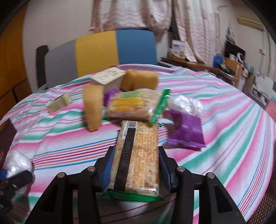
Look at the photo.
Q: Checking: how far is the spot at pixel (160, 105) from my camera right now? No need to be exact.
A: Depth: 15cm.
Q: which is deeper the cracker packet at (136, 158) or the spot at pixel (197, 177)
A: It's the cracker packet at (136, 158).
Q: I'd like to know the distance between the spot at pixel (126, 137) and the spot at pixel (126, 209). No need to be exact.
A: approx 8cm
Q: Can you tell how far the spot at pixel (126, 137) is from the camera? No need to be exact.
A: Around 12cm.
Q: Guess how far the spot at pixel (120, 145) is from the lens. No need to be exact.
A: The depth is 11cm.
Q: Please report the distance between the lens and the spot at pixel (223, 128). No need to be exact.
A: 16cm, roughly.
